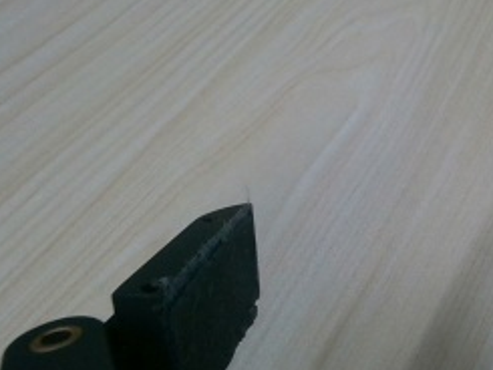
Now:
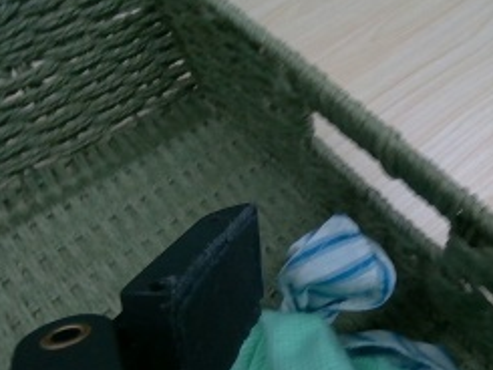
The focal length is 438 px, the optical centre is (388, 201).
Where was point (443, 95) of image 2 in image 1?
[21, 129]
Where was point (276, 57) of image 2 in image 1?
out of view
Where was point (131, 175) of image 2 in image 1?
out of view
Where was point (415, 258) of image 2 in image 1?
out of view
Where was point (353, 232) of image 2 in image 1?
out of view
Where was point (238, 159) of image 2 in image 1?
out of view
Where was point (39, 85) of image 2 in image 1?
out of view
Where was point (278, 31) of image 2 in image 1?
out of view
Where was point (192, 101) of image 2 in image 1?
out of view
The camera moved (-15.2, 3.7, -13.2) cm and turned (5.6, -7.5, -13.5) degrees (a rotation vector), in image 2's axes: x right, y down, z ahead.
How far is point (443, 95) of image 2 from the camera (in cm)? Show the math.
In image 1: (21, 129)
Lens distortion: too large to triangulate
Depth ~ 32.1 cm
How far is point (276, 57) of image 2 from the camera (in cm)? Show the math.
In image 1: out of view, so can't triangulate
Depth ~ 16.5 cm
